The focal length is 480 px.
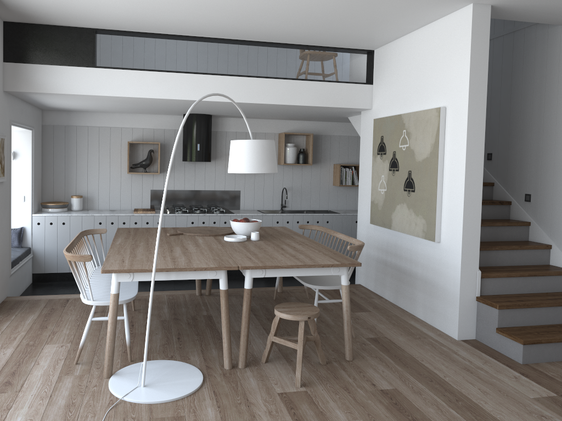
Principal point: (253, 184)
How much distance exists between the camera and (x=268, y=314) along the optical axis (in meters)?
4.75

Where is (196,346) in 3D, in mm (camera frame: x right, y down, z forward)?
(-451, 1299, 3881)

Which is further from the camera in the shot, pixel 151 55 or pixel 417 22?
pixel 151 55

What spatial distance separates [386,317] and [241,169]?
208 centimetres

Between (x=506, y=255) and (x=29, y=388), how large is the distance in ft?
13.6

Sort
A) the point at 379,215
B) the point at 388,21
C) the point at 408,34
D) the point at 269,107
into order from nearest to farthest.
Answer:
the point at 388,21, the point at 408,34, the point at 379,215, the point at 269,107

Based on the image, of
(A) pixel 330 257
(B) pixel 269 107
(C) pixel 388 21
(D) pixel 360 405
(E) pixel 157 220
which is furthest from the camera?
(E) pixel 157 220

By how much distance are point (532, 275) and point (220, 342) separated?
2.80m

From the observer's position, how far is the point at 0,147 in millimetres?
4775

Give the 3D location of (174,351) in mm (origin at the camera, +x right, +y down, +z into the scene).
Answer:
(-608, 1301, 3771)

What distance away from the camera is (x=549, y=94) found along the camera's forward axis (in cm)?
473

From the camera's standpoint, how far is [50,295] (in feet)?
17.1

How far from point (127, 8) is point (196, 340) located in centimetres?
298

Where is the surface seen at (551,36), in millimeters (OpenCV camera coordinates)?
(2898, -1443, 4719)

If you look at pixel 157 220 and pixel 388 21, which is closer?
pixel 388 21

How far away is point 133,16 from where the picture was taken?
4598 millimetres

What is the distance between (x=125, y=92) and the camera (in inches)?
203

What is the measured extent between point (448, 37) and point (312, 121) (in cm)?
340

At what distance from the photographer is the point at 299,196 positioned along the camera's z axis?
7630 mm

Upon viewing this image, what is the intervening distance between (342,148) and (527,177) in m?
3.13

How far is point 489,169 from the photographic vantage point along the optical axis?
5533 mm

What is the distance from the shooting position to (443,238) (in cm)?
436

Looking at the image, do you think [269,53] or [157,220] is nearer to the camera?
[269,53]
